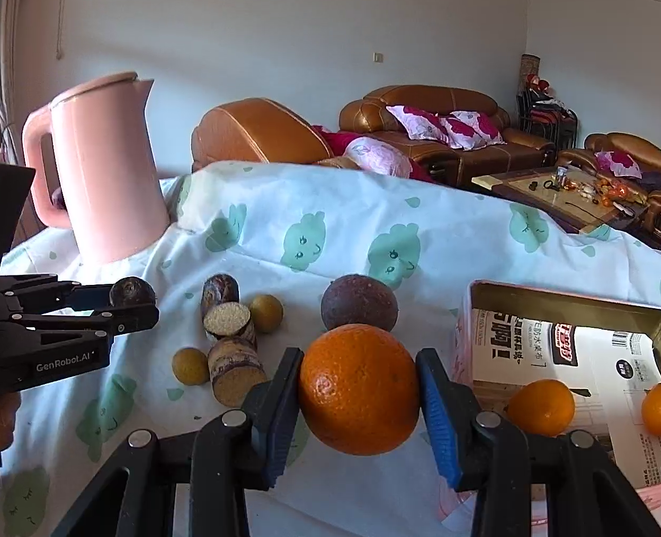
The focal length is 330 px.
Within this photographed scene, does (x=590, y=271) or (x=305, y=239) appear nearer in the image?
(x=590, y=271)

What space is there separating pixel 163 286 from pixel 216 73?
7.254 feet

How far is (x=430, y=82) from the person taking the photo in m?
2.729

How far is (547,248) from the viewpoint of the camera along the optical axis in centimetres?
22.8

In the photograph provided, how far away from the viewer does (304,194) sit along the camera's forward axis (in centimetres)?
32.9

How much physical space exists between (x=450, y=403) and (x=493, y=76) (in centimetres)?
421.2

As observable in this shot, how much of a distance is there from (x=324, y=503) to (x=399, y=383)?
0.296 ft

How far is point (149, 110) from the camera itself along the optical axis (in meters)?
1.778

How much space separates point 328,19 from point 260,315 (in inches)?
105.42

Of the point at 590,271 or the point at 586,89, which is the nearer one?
the point at 590,271

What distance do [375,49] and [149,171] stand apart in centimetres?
271.3

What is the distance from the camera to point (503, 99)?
10.673 ft

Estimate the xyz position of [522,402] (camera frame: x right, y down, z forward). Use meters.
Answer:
(0.103, 0.073, 0.143)

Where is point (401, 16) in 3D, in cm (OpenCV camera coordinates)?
(57.9, -229.1, 224.1)

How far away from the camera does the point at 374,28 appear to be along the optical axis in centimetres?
221.8

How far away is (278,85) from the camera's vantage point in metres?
2.145

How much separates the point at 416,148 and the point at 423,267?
74.04 inches

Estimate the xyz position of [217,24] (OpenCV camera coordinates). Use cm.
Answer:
(-82.1, -168.1, 168.5)

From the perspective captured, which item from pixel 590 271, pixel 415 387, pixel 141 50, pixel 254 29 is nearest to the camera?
pixel 415 387

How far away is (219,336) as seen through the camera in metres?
0.195

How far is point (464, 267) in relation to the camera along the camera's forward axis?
0.845 feet

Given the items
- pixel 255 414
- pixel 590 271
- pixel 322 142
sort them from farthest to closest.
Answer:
pixel 322 142, pixel 590 271, pixel 255 414

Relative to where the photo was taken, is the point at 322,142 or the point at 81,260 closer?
the point at 81,260
